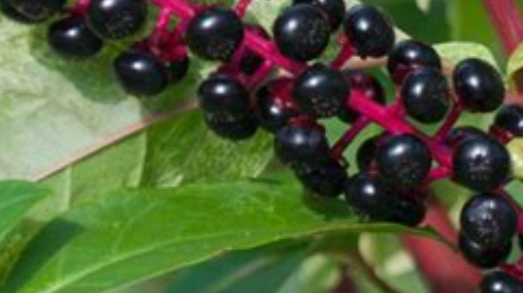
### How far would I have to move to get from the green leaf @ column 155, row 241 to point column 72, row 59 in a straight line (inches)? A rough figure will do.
distance from the green leaf @ column 155, row 241 to point column 72, row 59 is roughly 2 in

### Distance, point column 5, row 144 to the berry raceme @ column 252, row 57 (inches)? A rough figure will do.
Between point column 5, row 144 and the berry raceme @ column 252, row 57, the distance is 2 in.

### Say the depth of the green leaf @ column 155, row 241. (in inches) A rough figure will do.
The green leaf @ column 155, row 241 sits 16 in from the camera.

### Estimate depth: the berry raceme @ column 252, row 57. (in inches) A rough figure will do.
The berry raceme @ column 252, row 57 sits 16 in from the camera.

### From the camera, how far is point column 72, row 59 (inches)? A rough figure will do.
Along the camera's viewing axis, point column 72, row 59 is 17 in out.

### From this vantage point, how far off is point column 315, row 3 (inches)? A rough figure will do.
The depth of point column 315, row 3 is 16 in.

